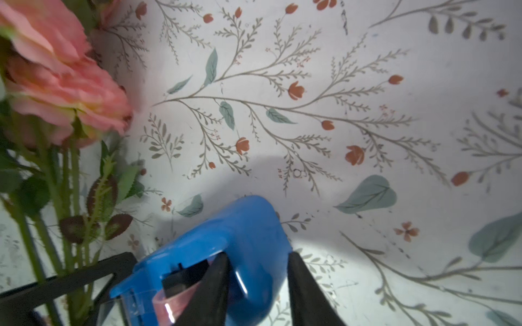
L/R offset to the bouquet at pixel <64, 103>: left: 5.1 inches
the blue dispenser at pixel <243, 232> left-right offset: left: 0.3 inches
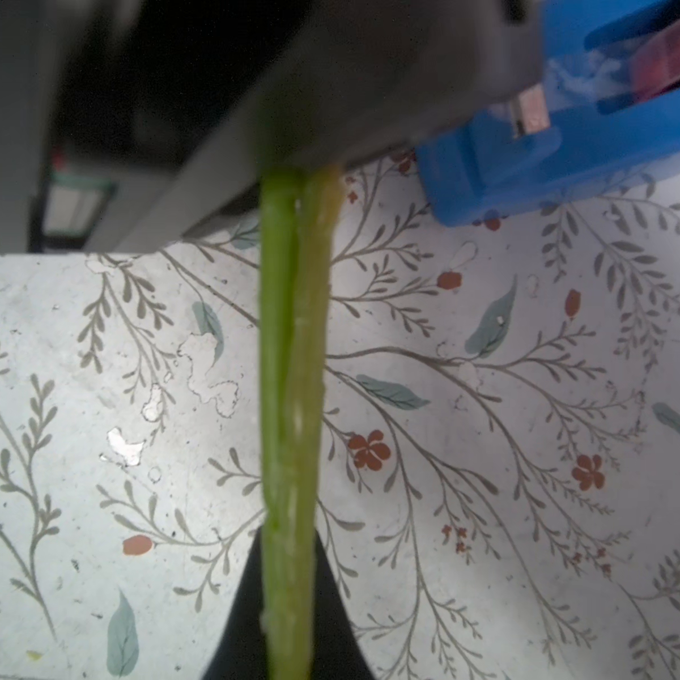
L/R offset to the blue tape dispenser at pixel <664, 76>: right: 4.0 inches
